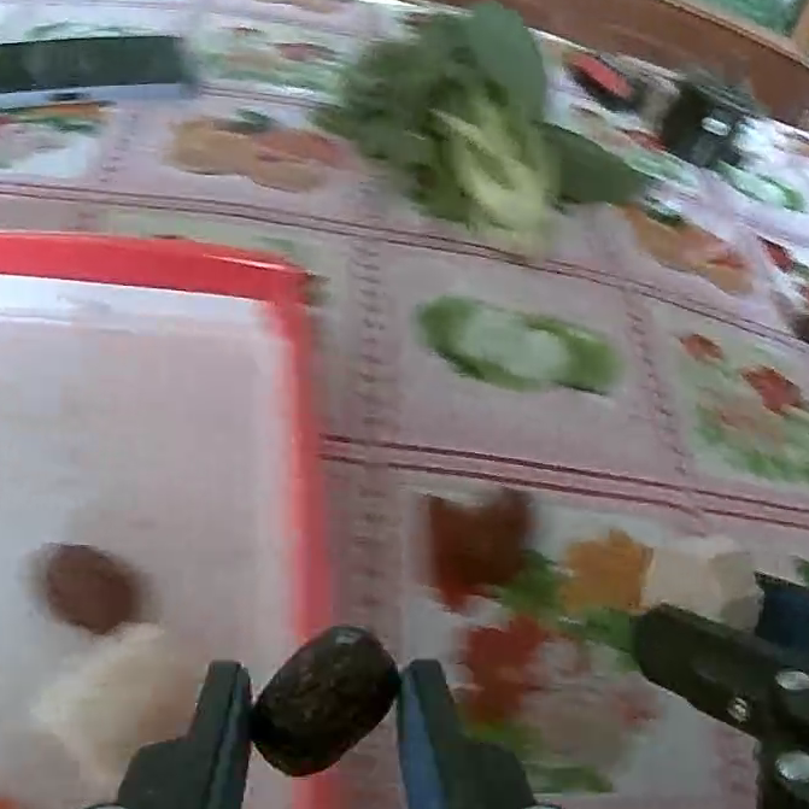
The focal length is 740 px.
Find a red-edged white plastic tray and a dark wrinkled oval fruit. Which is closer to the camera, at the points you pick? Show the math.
Red-edged white plastic tray: pixel (42, 256), depth ≈ 23.4 cm
Dark wrinkled oval fruit: pixel (328, 702), depth ≈ 11.4 cm
Compare the depths: 11.4 < 23.4
Closer: dark wrinkled oval fruit
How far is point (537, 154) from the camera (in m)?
0.317
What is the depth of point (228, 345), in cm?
25.2
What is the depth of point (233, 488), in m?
0.220
